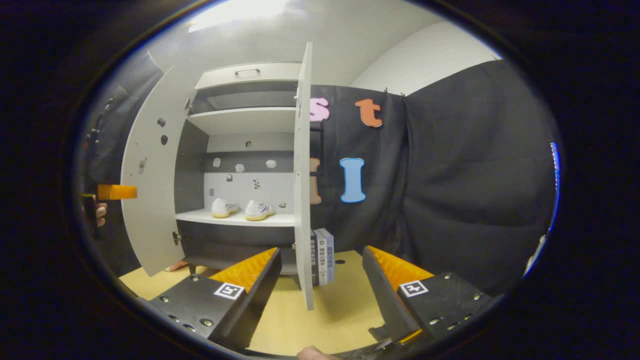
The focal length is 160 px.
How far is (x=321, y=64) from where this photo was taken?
1703 mm

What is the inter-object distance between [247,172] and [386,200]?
34.65 inches

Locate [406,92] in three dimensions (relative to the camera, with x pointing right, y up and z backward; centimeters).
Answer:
(76.1, 91.3, -104.3)

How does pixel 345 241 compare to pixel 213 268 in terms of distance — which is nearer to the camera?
pixel 213 268

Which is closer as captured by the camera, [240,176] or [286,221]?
[286,221]

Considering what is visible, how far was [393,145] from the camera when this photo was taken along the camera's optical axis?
1.009 meters

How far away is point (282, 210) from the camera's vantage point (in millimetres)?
781

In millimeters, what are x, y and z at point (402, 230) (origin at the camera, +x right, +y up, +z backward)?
(620, -402, -1048)

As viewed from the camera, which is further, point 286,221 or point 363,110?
point 363,110

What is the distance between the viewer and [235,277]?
0.278ft

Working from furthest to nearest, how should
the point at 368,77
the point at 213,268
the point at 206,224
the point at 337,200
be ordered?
the point at 368,77 → the point at 337,200 → the point at 206,224 → the point at 213,268

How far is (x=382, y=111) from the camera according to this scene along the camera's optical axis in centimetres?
104.3

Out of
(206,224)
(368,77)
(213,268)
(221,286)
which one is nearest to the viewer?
(221,286)

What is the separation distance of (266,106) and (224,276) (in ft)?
2.939

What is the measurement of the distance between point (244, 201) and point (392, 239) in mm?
1063

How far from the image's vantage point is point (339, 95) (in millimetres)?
1042

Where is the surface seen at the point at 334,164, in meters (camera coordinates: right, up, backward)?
(0.087, 0.134, -0.993)

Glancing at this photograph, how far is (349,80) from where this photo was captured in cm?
210.6

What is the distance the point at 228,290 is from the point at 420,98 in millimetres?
1396

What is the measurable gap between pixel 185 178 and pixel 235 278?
0.670 metres

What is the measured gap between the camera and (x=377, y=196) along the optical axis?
999mm

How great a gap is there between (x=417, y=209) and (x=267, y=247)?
0.953 meters

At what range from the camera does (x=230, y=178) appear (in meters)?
0.730
